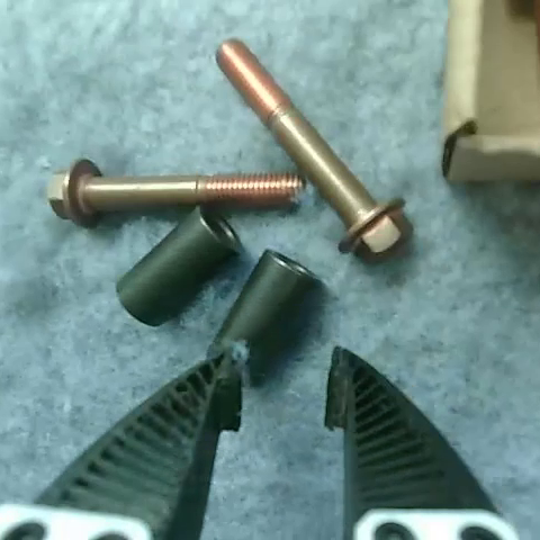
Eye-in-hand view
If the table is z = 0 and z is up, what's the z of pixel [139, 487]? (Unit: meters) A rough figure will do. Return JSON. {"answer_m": 0.07}
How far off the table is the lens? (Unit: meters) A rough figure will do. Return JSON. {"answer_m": 0.14}
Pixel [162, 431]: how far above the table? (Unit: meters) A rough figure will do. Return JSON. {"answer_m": 0.05}
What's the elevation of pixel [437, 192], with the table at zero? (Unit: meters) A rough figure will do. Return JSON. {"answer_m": 0.00}
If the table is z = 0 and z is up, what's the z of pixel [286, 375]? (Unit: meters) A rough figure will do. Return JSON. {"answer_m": 0.00}
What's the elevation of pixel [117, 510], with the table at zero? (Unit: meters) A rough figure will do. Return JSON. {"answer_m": 0.07}
